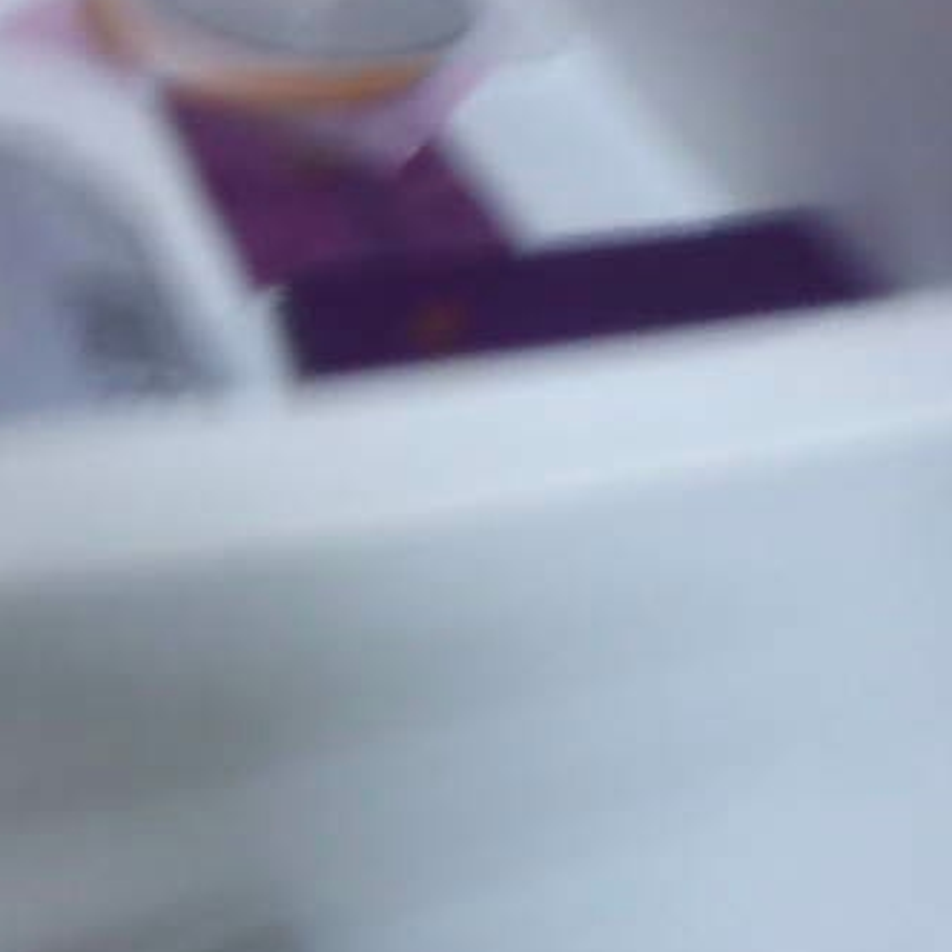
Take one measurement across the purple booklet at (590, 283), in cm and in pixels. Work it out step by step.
Actual span ≈ 15.2 cm
Opposite edges: (284, 324), (847, 249)
Span in the image = √((847 - 284)² + (324 - 249)²) = 568 px
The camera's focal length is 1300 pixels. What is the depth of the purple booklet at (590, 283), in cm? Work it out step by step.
Depth = focal length · actual span / span in the image = 1300 · 15.2 / 568 = 34.8 cm
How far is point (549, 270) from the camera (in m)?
0.336
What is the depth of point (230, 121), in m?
0.396
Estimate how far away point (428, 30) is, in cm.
44.8
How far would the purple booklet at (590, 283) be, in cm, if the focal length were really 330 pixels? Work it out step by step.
Depth = focal length · actual span / span in the image = 330 · 15.2 / 568 = 8.8 cm
